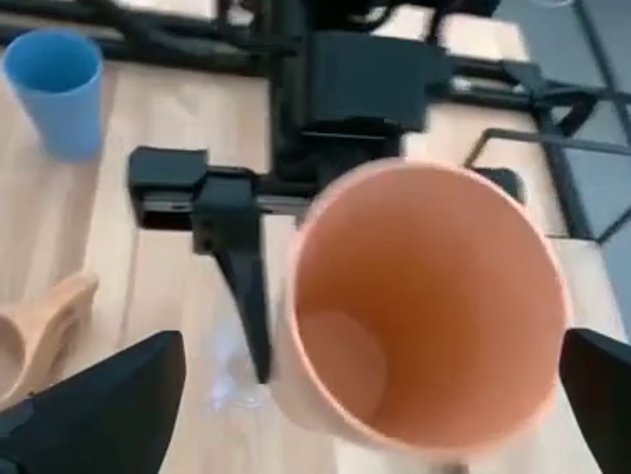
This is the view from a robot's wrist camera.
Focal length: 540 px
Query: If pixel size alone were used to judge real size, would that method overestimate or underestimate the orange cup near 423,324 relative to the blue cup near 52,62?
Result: Overestimate.
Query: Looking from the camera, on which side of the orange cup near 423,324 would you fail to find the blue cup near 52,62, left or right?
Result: Right.
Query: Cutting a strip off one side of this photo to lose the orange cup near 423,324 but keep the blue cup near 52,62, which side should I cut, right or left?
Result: Right.
